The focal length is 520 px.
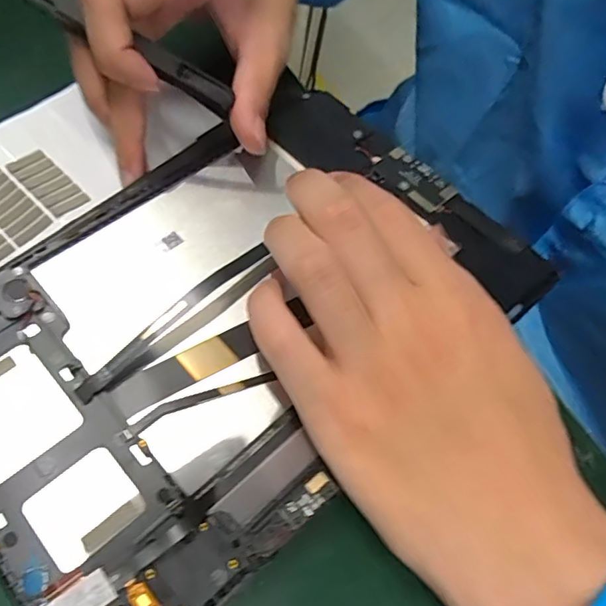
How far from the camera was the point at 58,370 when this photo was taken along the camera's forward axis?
0.593 feet

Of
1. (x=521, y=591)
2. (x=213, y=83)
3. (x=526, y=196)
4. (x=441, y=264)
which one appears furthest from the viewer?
(x=526, y=196)

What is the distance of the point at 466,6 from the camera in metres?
0.279

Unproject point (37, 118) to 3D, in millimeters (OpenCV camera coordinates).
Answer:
(-138, -96, 257)

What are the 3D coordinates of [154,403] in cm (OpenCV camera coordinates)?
(-5.4, 3.7, 18.1)

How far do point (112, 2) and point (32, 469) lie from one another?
174 millimetres

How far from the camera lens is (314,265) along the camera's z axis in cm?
16.2

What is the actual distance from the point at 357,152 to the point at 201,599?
0.666 ft

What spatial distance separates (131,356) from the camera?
18.3 cm

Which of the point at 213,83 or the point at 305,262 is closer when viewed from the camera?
the point at 305,262

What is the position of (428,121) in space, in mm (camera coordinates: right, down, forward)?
(70, -104, 324)

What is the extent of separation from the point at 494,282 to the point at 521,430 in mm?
85

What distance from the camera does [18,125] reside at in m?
0.252

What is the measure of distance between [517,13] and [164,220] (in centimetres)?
18.3

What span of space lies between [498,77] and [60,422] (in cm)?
25.4

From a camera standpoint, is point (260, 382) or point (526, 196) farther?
point (526, 196)

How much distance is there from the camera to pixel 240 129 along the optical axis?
0.230 meters

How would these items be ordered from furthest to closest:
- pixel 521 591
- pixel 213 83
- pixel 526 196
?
pixel 526 196 → pixel 213 83 → pixel 521 591

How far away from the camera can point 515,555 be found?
0.510 feet

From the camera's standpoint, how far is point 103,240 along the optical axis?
21.6cm

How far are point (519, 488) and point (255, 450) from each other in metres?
0.081

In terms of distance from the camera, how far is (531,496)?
162 mm

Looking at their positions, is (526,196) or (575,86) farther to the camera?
(526,196)
